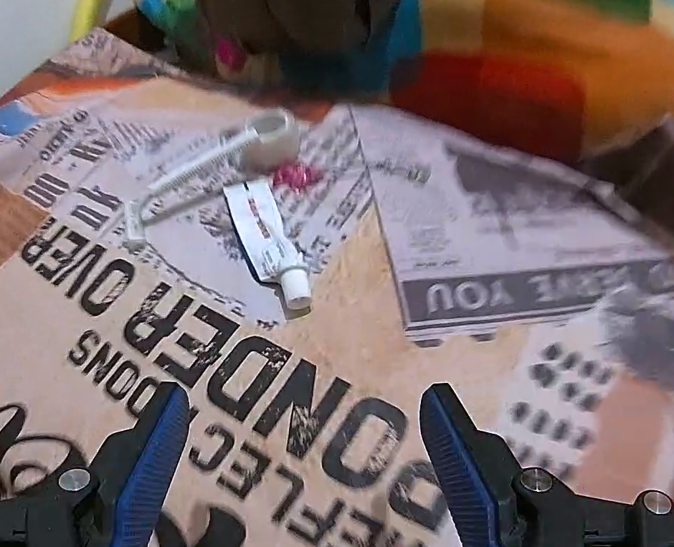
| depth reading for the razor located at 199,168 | 26.7 cm. |
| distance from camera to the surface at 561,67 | 28.6 cm. |
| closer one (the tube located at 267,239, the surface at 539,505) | The surface at 539,505. |
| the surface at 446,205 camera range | 25.1 cm. |
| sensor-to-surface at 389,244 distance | 23.7 cm. |
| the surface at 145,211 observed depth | 27.4 cm. |
